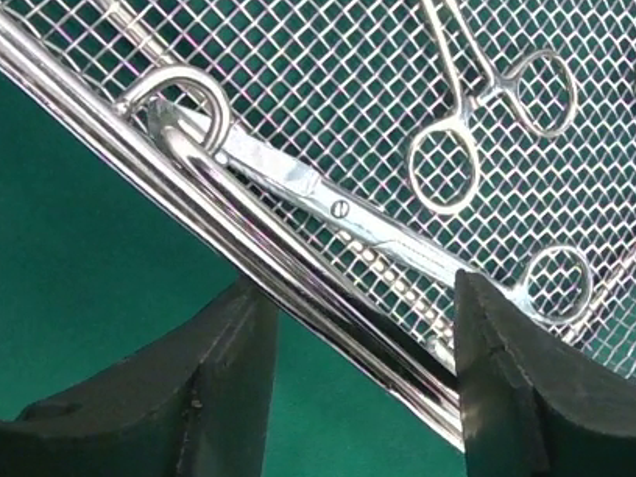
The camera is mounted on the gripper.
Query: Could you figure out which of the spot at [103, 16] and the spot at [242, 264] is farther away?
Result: spot at [103, 16]
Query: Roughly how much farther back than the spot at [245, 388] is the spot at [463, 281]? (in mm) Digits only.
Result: 26
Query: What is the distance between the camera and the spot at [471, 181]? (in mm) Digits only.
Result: 206
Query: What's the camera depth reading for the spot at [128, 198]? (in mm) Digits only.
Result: 173
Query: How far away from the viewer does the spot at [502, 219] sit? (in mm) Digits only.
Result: 215
